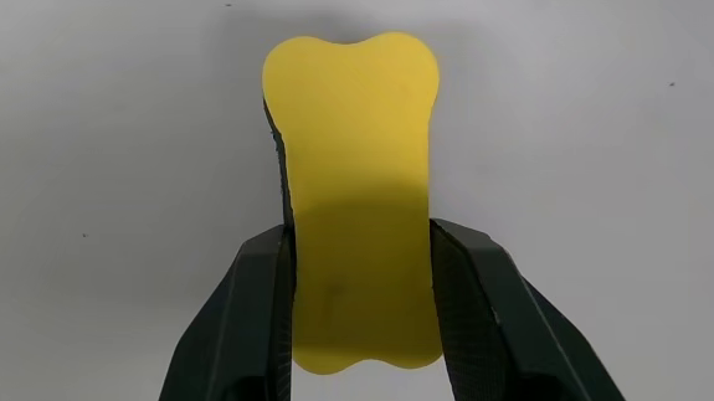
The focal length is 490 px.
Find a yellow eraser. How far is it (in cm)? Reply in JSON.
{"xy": [349, 104], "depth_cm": 9.3}
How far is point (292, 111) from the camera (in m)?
0.093
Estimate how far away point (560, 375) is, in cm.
6.1
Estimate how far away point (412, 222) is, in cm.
9.3
